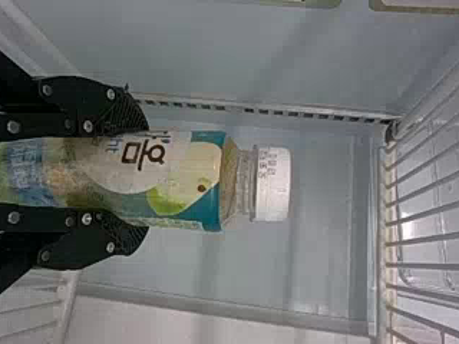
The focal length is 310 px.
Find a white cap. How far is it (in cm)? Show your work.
Pixel: (273, 185)
Edges: (271, 220), (273, 147)
Span in pixels = √((273 - 271)² + (220 - 147)²) = 73 px
Physical span ≈ 3.4 cm
Distance = focal length × physical span / span in pixels = 310 × 3.4 / 73 = 14.4 cm
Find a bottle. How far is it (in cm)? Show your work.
Pixel: (174, 179)
Edges: (137, 223), (139, 132)
Span in pixels = √((139 - 137)² + (223 - 132)²) = 91 px
Physical span ≈ 4.5 cm
Distance = focal length × physical span / span in pixels = 310 × 4.5 / 91 = 15.3 cm
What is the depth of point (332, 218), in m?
0.304
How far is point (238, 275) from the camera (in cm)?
29.7
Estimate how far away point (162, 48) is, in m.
0.227
